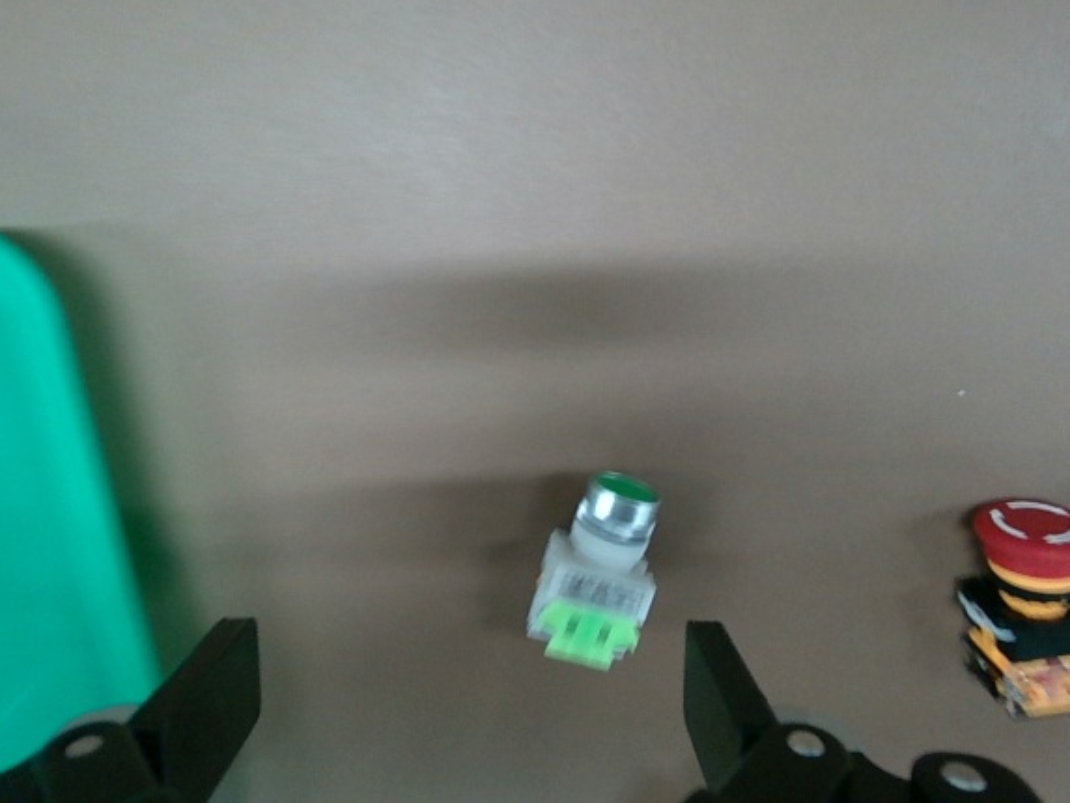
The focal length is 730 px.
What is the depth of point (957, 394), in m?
0.272
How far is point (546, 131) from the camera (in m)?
0.249
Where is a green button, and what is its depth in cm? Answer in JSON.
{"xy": [598, 568], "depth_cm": 26.2}
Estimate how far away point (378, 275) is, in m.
0.258
